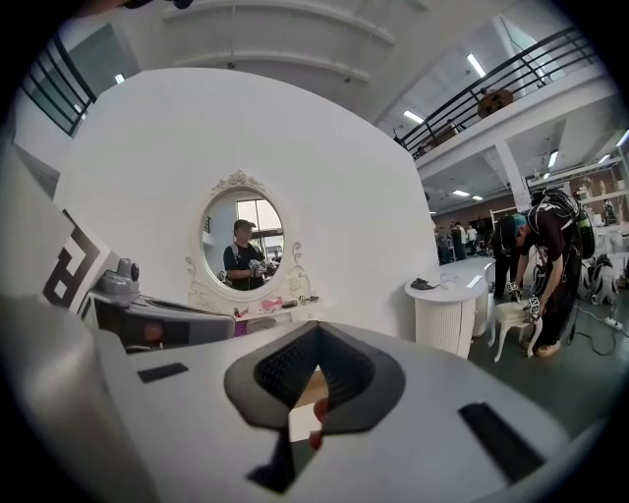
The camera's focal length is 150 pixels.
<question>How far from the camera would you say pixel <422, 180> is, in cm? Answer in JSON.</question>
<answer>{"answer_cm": 280.6}</answer>
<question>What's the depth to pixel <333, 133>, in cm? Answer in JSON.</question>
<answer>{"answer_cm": 98.1}</answer>
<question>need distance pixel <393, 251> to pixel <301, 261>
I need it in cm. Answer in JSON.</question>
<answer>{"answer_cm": 71.5}</answer>
